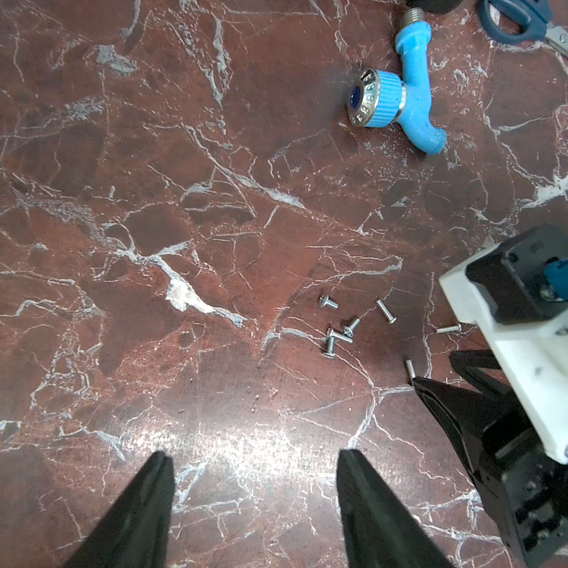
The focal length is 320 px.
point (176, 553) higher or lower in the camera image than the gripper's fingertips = lower
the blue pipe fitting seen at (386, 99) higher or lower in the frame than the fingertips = higher
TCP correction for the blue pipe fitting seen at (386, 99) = 10 centimeters right, then 10 centimeters up
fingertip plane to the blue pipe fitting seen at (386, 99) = 21 centimeters
